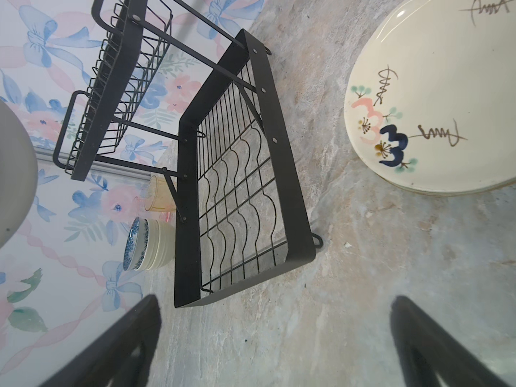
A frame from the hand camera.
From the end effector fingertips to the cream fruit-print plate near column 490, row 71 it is 9.8 inches.
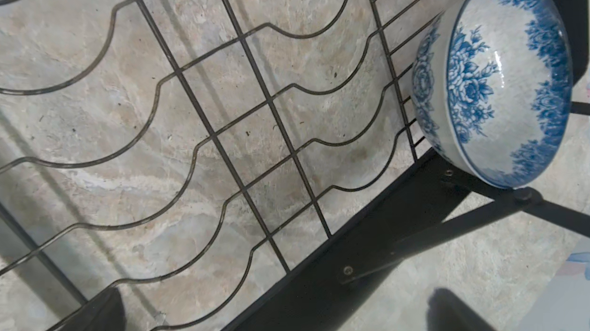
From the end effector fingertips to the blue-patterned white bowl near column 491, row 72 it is 8.9 inches.
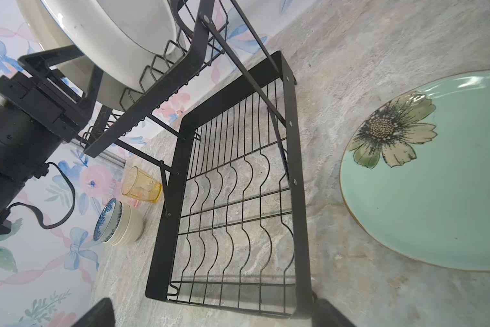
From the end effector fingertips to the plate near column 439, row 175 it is 11.4 inches.
